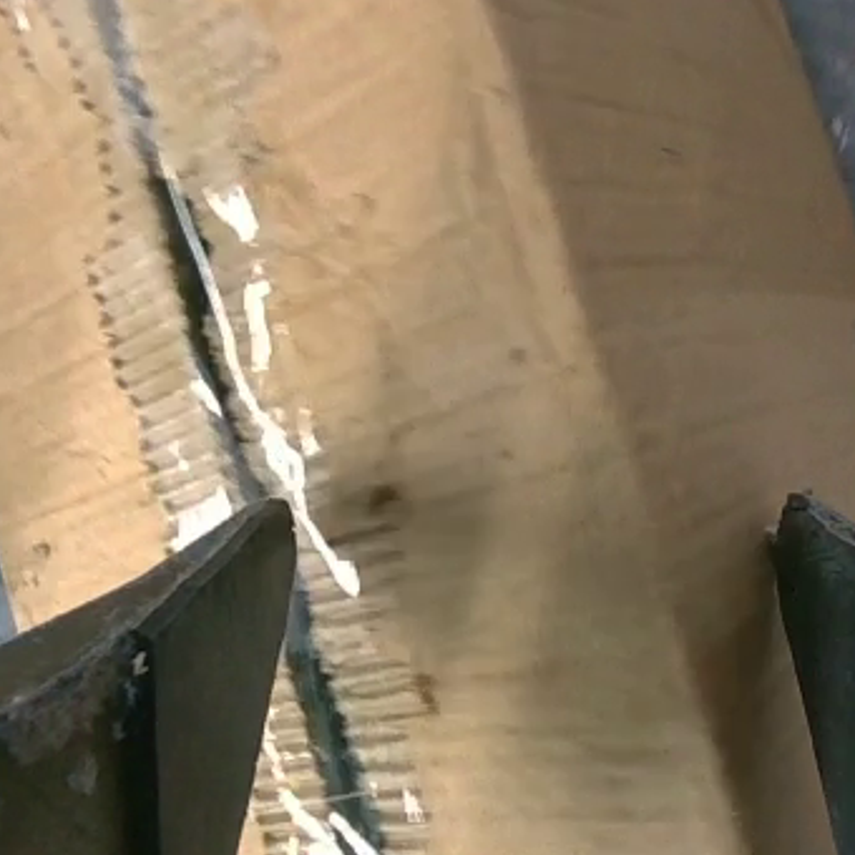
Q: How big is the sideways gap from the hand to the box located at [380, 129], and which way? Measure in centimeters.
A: Left 2.0cm.
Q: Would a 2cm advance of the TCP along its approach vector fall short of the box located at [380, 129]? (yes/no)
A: Yes.
